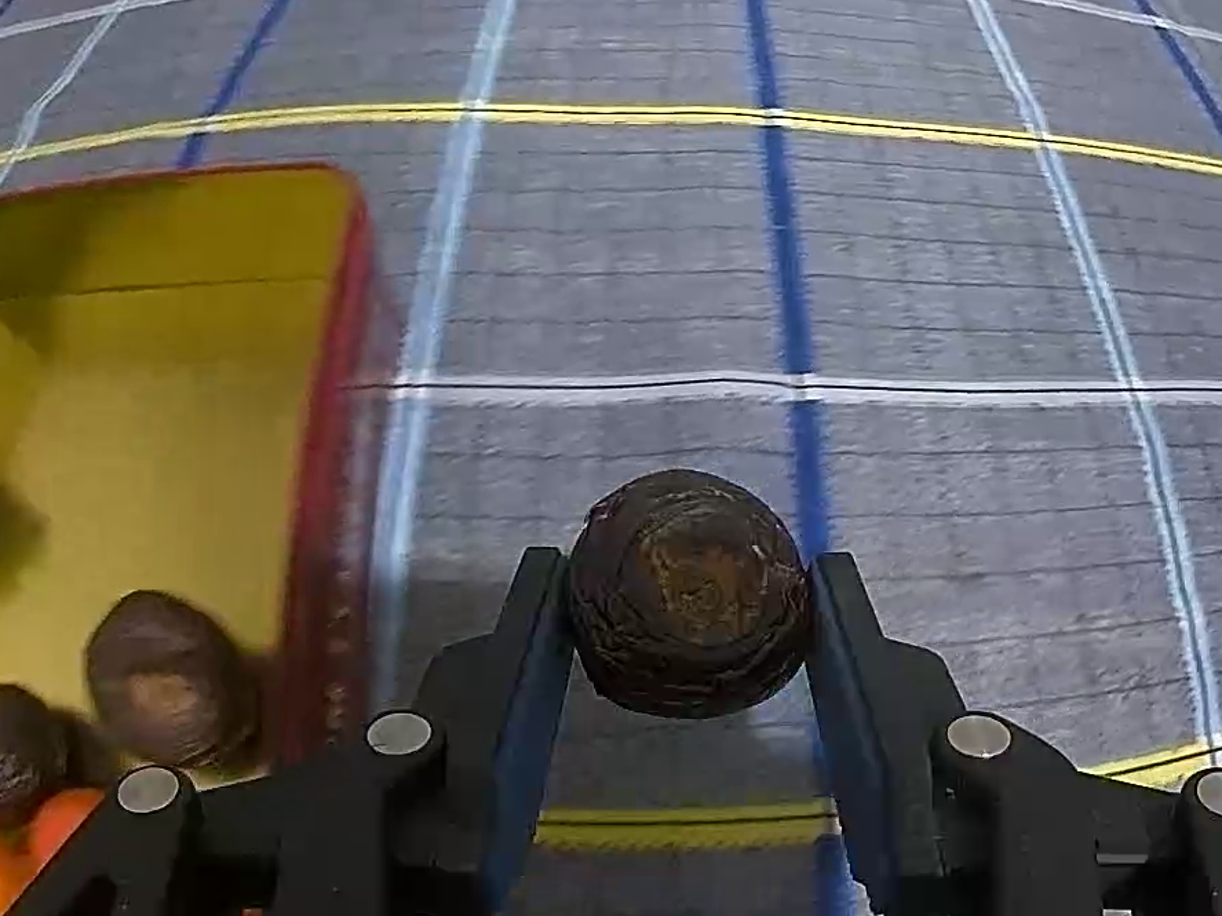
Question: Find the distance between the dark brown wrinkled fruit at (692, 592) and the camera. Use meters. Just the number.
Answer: 0.103

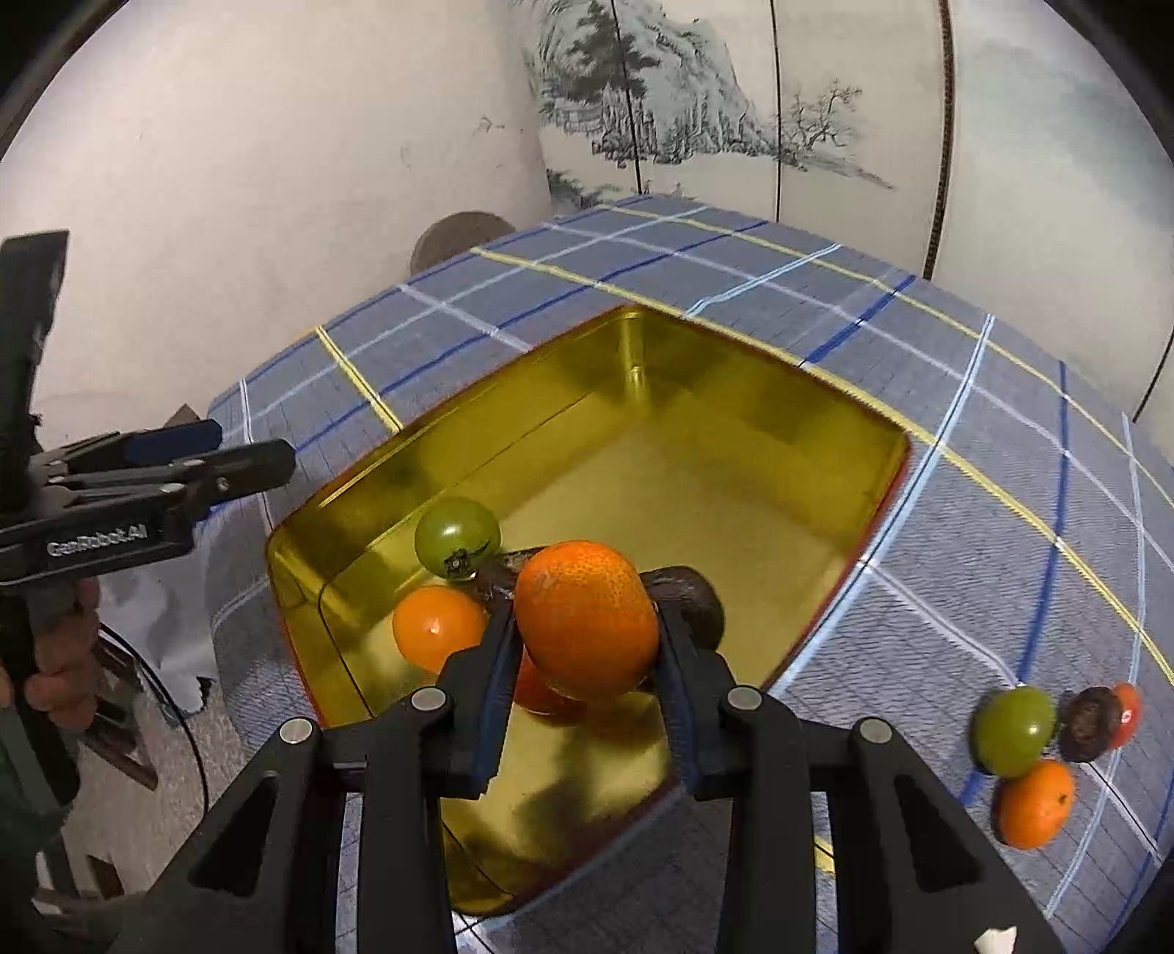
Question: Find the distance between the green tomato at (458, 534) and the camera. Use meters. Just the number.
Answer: 0.174

